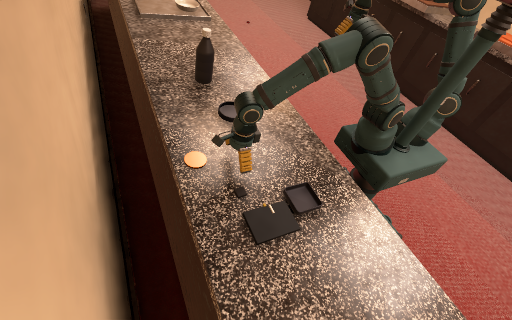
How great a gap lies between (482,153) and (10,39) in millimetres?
3830

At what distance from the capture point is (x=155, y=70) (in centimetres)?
116.3

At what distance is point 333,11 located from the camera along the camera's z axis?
4.460 meters

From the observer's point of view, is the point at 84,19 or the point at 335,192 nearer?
the point at 335,192

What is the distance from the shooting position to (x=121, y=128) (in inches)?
84.53

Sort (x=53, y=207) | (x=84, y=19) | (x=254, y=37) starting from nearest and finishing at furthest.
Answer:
(x=53, y=207), (x=84, y=19), (x=254, y=37)

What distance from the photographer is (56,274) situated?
384 millimetres

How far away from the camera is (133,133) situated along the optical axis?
2137 mm

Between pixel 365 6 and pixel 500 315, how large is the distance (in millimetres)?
2071

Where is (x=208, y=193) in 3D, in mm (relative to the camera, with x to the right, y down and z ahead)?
(-139, 98, 783)

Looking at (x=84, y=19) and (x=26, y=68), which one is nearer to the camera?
(x=26, y=68)

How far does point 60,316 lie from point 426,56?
13.230ft

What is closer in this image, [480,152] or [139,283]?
[139,283]

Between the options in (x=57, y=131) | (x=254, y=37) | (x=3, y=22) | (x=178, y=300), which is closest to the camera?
(x=3, y=22)

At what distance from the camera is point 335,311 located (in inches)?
24.78

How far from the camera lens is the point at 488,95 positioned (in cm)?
280.0

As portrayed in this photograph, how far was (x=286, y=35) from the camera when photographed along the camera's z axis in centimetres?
424.8

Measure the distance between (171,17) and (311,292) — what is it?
1.594 meters

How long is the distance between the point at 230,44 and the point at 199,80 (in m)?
0.468

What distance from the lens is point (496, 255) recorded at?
204.5cm

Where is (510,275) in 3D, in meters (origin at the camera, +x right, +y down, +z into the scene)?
(1.853, 0.841, 1.943)

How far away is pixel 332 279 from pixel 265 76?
3.214ft

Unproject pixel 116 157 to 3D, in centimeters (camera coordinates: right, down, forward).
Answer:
(-101.5, -1.8, 194.1)
